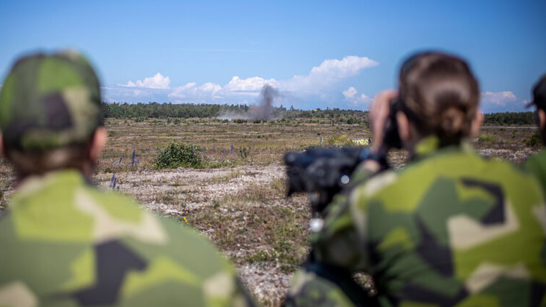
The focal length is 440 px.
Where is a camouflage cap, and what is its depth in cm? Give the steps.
Location: (49, 102)
Opposite edges: (2, 132), (94, 73)
Size in the image = √((94 - 2)² + (132 - 73)²) = 109 px
Physical size ≈ 18.1 cm
Depth = focal length · physical size / size in the image = 440 · 18.1 / 109 = 73.1 cm
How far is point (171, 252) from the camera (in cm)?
70.1
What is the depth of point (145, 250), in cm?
68.7
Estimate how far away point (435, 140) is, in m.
0.911
